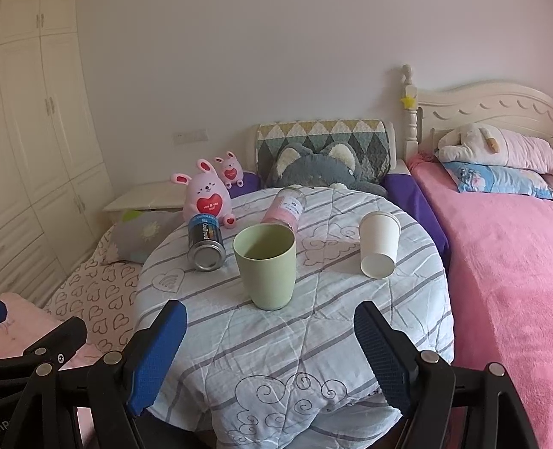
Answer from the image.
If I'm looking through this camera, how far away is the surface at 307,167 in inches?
Close to 45 in.
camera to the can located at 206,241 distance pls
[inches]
About 16 in.
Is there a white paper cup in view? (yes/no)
yes
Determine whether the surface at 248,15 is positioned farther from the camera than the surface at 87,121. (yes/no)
no
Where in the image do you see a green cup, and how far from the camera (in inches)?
266,266, 12 in
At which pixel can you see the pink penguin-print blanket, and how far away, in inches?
I can't spot any pink penguin-print blanket.
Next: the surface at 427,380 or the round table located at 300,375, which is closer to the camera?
I'd say the surface at 427,380.
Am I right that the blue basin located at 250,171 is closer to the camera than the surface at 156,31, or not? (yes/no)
The camera can't see the blue basin from here.
